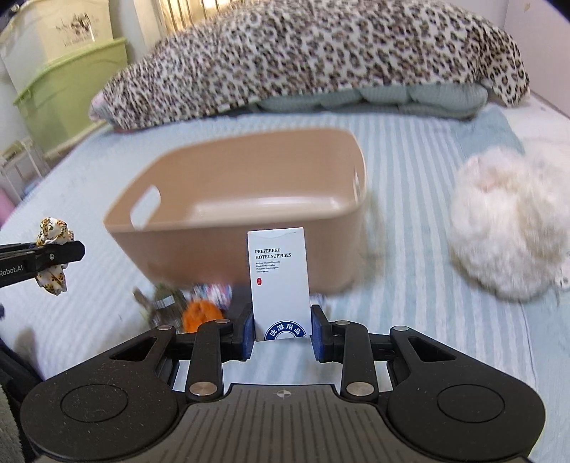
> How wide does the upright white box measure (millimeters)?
28 mm
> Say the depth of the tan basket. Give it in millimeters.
238 mm
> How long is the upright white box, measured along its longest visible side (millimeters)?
55 mm
